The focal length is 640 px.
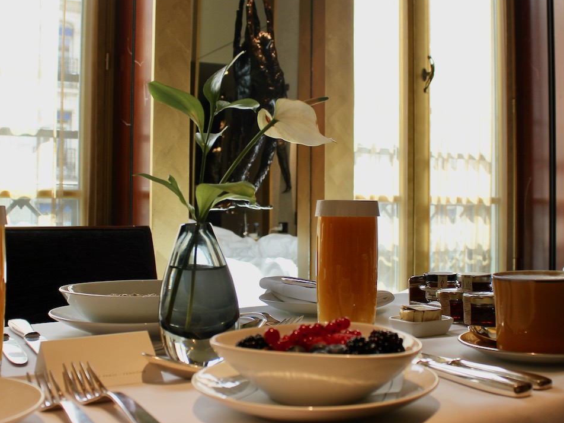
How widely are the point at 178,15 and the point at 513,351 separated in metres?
2.59

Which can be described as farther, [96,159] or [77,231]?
[96,159]

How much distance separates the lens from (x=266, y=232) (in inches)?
126

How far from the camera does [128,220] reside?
3050mm

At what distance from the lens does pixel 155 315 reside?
0.86m

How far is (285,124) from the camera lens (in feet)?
2.26

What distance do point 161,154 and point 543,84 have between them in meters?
2.45

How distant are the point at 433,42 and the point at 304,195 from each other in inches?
53.0

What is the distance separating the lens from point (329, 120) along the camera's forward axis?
11.2 ft

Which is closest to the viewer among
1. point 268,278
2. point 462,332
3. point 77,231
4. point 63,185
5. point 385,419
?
point 385,419

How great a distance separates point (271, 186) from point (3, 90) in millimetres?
1317

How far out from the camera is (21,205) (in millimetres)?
2813

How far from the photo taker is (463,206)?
13.1ft

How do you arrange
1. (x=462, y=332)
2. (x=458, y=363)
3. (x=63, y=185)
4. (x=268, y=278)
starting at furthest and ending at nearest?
(x=63, y=185) > (x=268, y=278) > (x=462, y=332) > (x=458, y=363)

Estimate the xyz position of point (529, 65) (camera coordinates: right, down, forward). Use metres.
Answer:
(1.57, -0.93, 4.04)

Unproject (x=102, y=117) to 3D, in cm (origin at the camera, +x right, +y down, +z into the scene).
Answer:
(-85, -45, 303)

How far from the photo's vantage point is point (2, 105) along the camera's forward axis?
9.04ft

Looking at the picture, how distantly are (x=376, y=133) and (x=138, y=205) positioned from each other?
4.72 feet

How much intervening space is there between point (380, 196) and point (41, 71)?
1.92 metres

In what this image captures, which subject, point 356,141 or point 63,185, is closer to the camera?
point 63,185

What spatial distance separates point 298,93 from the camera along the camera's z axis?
130 inches

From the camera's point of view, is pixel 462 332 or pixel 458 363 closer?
pixel 458 363

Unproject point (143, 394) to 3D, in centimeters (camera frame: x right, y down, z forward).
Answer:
(-13, 17, 58)
